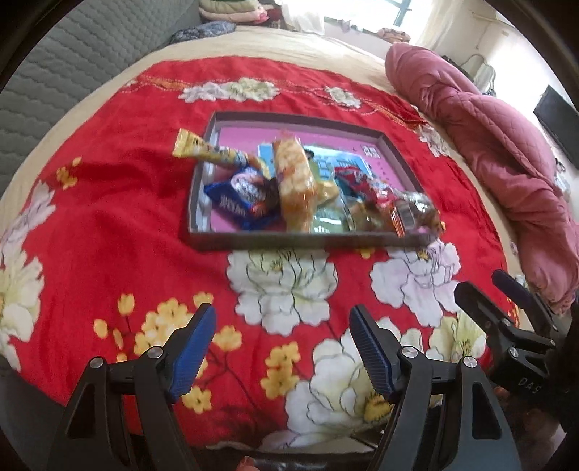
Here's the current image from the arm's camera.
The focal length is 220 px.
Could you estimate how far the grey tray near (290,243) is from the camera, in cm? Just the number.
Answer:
20.7
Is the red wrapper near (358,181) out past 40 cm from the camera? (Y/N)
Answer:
N.
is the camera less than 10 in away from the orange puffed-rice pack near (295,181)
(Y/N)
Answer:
Y.
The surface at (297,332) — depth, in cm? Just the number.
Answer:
18.2
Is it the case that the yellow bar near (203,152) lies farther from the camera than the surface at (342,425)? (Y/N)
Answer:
Y.
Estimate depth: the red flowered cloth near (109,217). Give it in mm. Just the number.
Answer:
180
